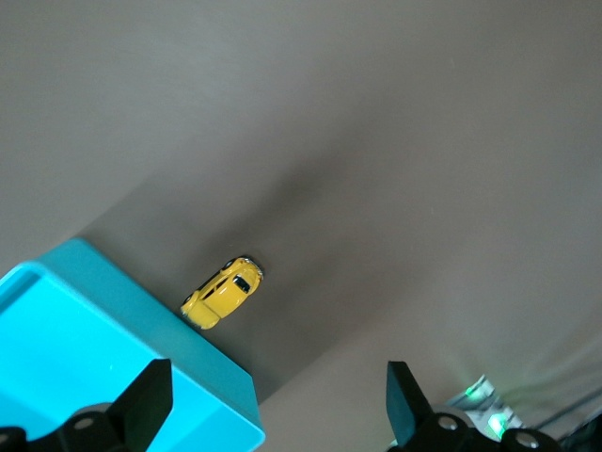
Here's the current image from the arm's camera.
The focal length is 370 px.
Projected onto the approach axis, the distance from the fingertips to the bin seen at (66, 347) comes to 28.0 centimetres.
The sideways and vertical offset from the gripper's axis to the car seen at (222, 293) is 8.7 centimetres left and 3.6 centimetres down.
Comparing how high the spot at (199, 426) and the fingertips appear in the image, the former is lower.
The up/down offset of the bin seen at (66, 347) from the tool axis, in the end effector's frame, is 11.1 centimetres down.
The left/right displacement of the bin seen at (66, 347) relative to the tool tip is 28.8 centimetres left.
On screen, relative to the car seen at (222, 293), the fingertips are lower.
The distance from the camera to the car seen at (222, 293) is 43.3 centimetres.
